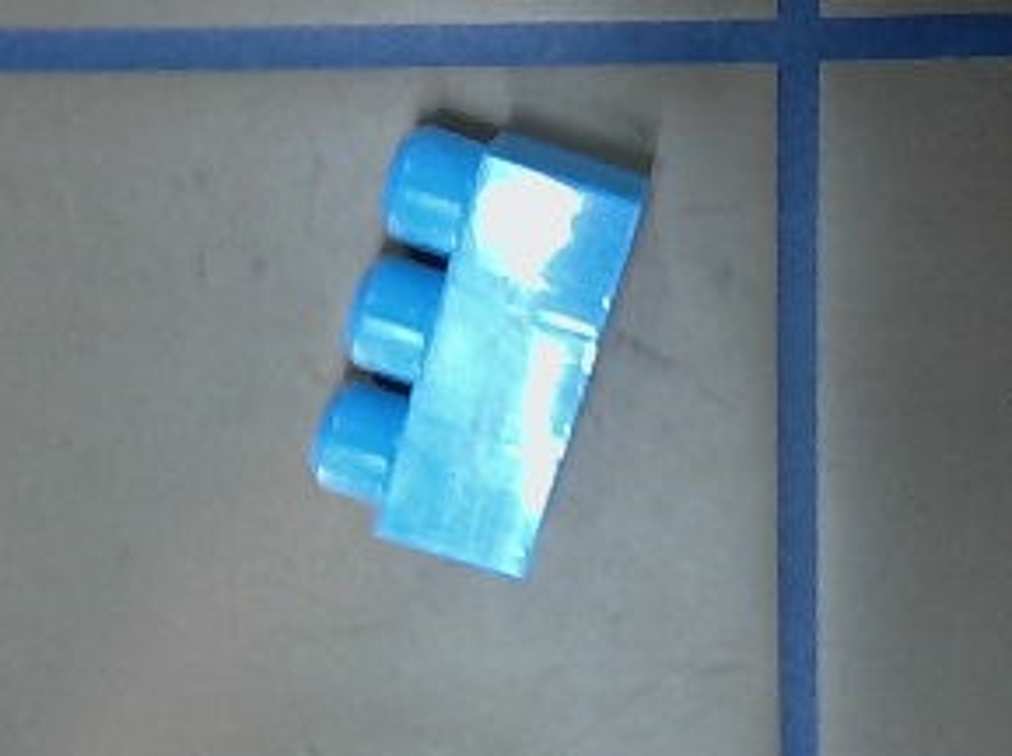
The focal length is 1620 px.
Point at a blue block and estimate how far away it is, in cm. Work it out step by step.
Pixel: (520, 225)
Endpoints: (402, 543), (533, 141)
Span in pixels = √((533 - 402)² + (543 - 141)²) = 423 px
Physical span ≈ 10.0 cm
Depth = focal length × physical span / span in pixels = 1620 × 10.0 / 423 = 38.3 cm
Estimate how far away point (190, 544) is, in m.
0.418
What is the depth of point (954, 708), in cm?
42.1
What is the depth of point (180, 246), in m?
0.397
